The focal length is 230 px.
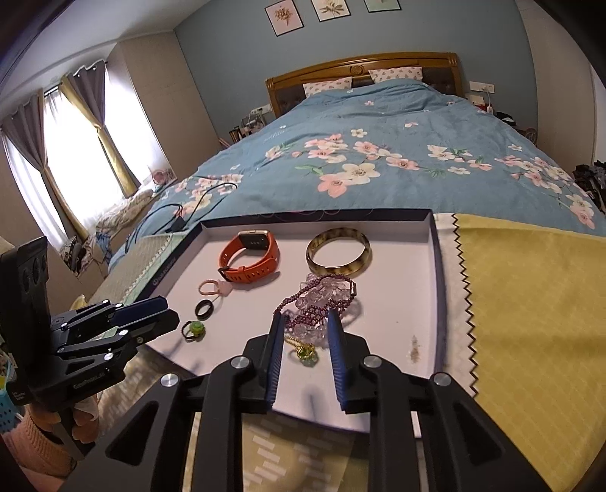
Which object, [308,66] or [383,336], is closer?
[383,336]

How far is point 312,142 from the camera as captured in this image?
0.683 metres

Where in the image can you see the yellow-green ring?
[306,352]

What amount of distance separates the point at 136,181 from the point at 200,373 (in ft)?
8.683

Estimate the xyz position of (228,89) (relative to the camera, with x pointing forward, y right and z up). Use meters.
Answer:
(2.003, -0.858, 1.963)

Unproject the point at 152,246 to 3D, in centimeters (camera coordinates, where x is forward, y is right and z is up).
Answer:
(39.1, -30.3, 3.1)

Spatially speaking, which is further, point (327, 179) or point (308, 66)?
point (308, 66)

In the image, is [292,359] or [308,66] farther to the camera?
[308,66]

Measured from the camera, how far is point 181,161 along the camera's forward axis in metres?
2.138

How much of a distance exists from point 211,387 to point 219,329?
0.148m

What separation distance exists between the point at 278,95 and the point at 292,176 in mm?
1992

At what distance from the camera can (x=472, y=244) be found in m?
0.178

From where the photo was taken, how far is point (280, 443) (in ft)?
0.382

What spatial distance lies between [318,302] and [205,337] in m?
0.114

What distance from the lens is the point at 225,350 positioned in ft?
0.592

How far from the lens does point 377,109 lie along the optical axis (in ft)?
3.574

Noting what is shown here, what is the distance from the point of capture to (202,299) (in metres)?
0.236

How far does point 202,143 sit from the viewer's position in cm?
234.9
